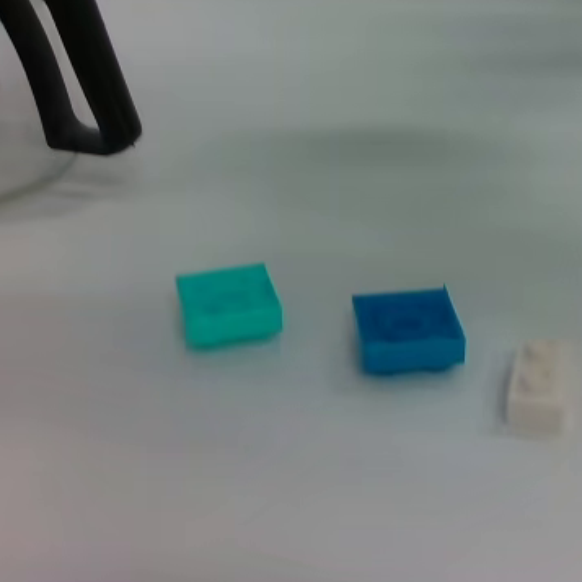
Q: Which side of the image should the white block at x=535, y=387 move toward to become horizontally centred?
A: left
Q: In the robot's view, is the blue block at x=408, y=330 narrower than 2 cm? (Y/N)
A: N
Q: From the blue block at x=408, y=330, in which camera directions and by how much does the white block at x=535, y=387 lie? Left/right, up/down, forward/back please.
A: 3.4 cm right, 1.3 cm down, 2.6 cm back
Q: For a robot that picked up the white block at x=535, y=387, which way would it carry it to reach the teal block at x=229, y=302, left or right in the frame?
A: left
